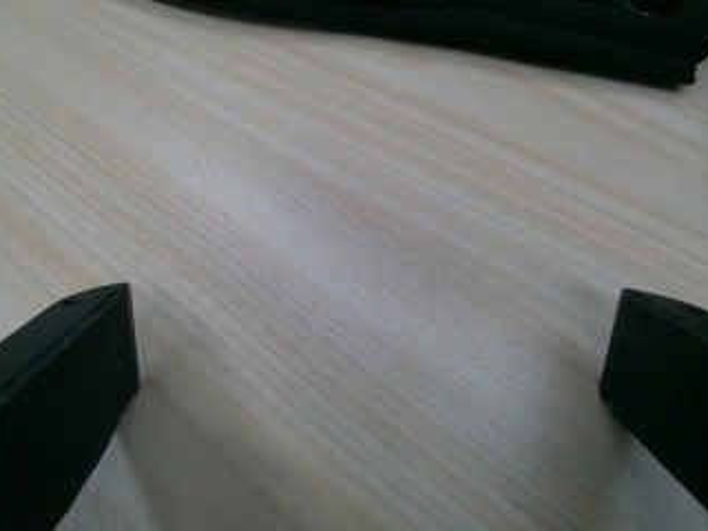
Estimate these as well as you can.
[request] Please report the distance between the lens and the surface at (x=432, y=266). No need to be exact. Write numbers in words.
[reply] four inches
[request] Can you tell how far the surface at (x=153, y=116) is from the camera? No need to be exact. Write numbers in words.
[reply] five inches
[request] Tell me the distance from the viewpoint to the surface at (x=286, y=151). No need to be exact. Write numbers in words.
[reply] five inches
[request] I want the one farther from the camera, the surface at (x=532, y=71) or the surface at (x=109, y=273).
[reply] the surface at (x=532, y=71)
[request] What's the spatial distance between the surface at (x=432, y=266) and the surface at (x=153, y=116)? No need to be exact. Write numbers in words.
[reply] three inches
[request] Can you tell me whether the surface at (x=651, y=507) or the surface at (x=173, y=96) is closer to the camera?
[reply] the surface at (x=651, y=507)
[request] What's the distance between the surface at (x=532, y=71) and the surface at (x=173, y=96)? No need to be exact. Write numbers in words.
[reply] four inches
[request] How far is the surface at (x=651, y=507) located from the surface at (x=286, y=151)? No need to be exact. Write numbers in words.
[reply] four inches
